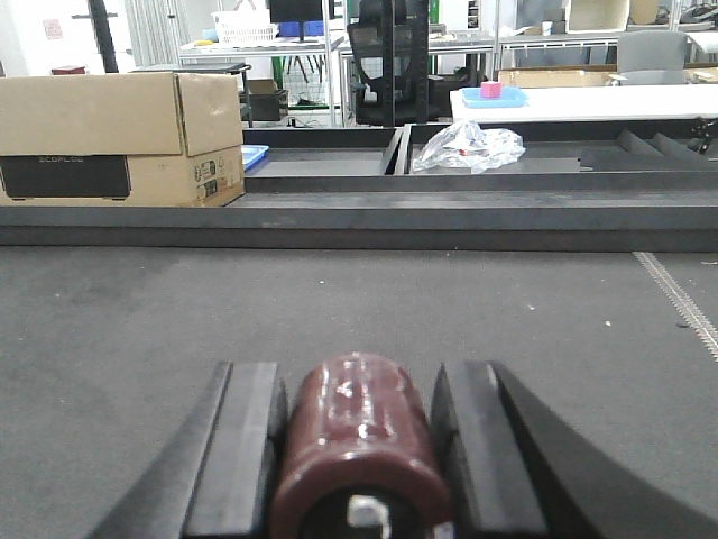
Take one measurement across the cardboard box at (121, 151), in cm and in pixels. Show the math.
Actual span ≈ 21.3 cm
Opposite edges: (121, 75), (121, 204)
Span in pixels = 204 - 75 = 129 px
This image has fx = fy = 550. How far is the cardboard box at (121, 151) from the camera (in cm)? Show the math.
Depth = focal length · actual span / span in pixels = 550 · 21.3 / 129 = 90.8 cm
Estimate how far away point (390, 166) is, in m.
1.401
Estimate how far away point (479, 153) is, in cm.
142.0
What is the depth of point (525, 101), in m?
1.900
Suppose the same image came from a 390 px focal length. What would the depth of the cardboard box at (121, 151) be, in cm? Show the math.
Depth = focal length · actual span / span in pixels = 390 · 21.3 / 129 = 64.4 cm
